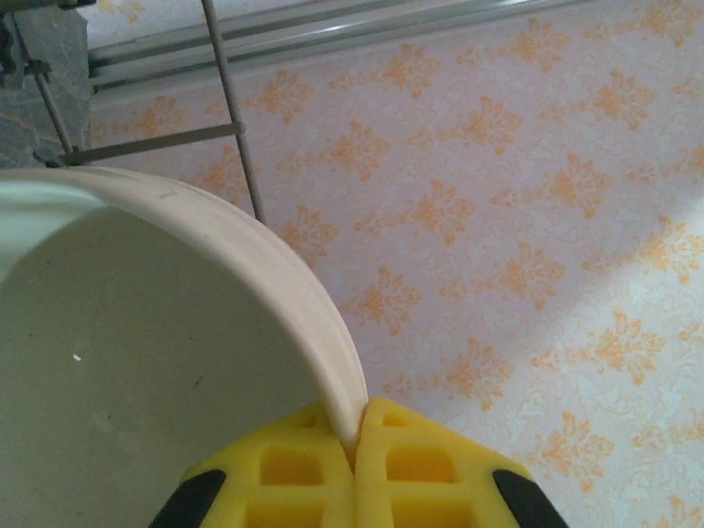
Can you measure pixel x=174, y=276 to pixel x=548, y=452? Give it in mm. Roughly 336mm in a straight line.
How far are pixel x=650, y=510 and pixel x=371, y=407 from each other? Give it in mm. Roughly 366mm.
Is pixel x=626, y=295 or is pixel x=174, y=276 the farther one from the camera? Pixel x=626, y=295 lies farther out.
Along the viewing direction, how far away is pixel x=371, y=407? Give it in mm. It's roughly 85mm from the lens.
Less than 200mm from the camera: is that where pixel x=504, y=282 is? Answer yes or no. No
What is the distance between pixel x=683, y=352 and pixel x=504, y=282, measured point to point? Give it in mm. Roughly 152mm.
What distance is pixel x=683, y=352 from the camera at? Give it in mm. Estimated at 346mm.
